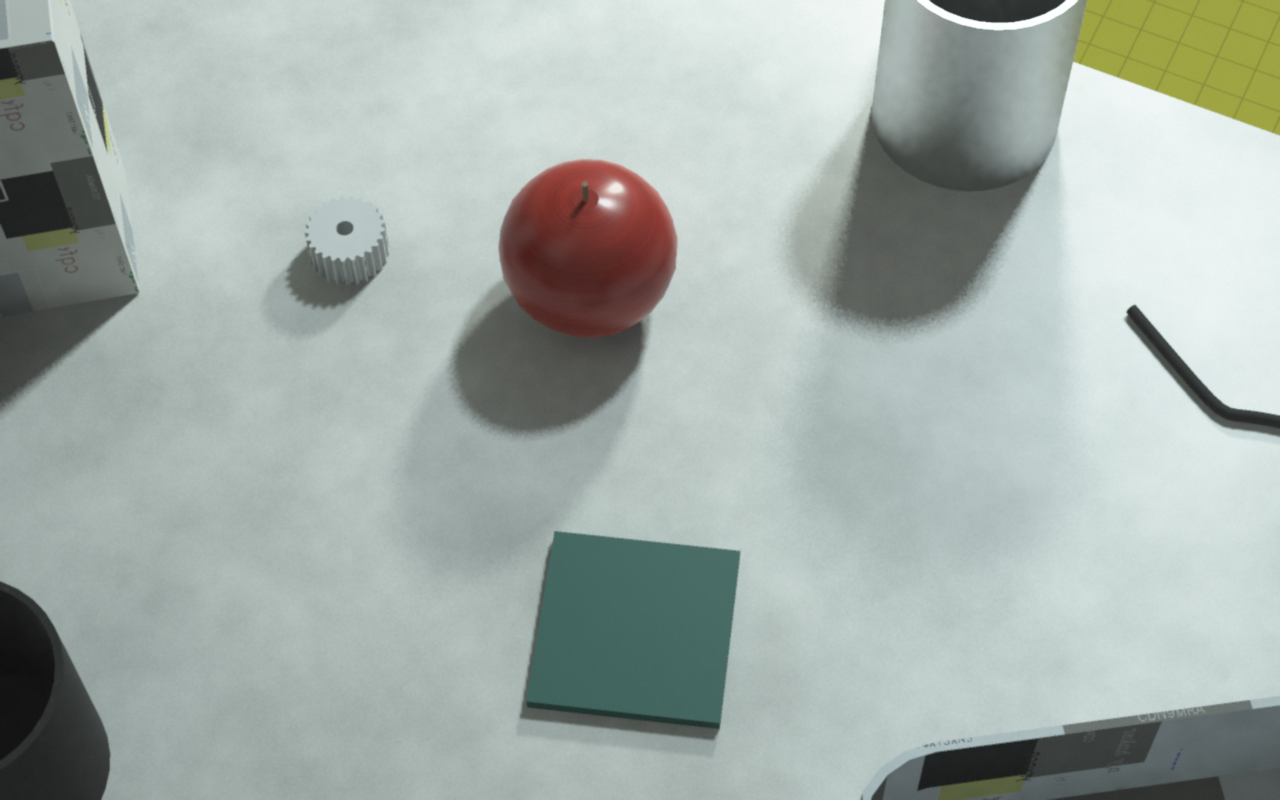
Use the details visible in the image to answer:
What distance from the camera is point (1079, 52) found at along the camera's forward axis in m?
2.000

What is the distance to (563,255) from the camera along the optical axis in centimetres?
94.3

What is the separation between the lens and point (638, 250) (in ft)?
3.110

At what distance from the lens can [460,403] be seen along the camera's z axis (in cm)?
97.9

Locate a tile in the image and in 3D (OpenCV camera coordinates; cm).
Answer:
(635, 630), at (-0.2, 9.0, 91.7)

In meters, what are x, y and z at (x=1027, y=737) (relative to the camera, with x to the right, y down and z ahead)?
(0.136, 0.119, 0.829)

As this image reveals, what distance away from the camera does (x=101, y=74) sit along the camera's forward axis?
1073mm

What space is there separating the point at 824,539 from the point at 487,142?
24.6 cm

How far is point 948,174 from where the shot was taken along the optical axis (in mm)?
1026

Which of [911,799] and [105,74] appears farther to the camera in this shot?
[105,74]

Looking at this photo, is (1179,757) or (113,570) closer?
(1179,757)

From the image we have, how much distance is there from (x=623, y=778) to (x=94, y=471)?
0.255 meters

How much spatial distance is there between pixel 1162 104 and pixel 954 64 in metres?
0.141

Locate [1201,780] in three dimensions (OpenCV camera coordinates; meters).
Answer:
(0.211, 0.143, 0.885)

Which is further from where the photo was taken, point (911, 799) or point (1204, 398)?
point (1204, 398)

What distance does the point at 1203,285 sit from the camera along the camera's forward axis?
1006 millimetres

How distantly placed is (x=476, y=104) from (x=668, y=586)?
0.856 ft

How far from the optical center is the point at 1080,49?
2001 mm
